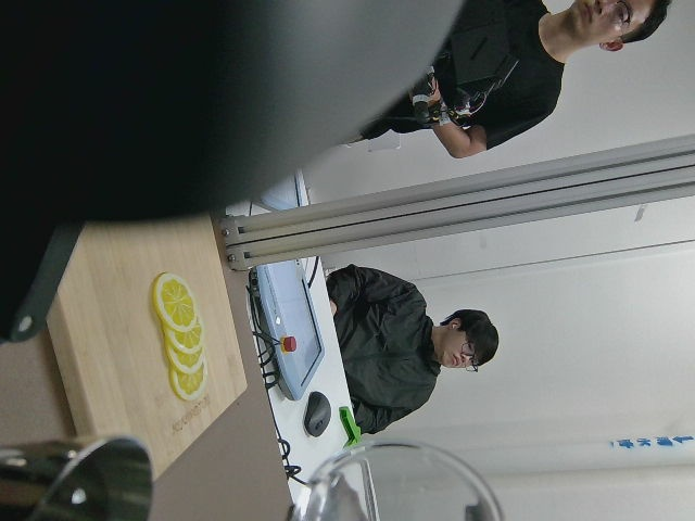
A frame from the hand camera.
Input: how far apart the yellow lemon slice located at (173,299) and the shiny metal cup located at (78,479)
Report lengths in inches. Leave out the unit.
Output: 12.5
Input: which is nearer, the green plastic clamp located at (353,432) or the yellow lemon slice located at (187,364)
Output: yellow lemon slice
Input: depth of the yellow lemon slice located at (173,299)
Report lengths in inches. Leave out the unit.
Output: 18.7
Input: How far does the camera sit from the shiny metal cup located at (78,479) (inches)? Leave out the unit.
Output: 6.6
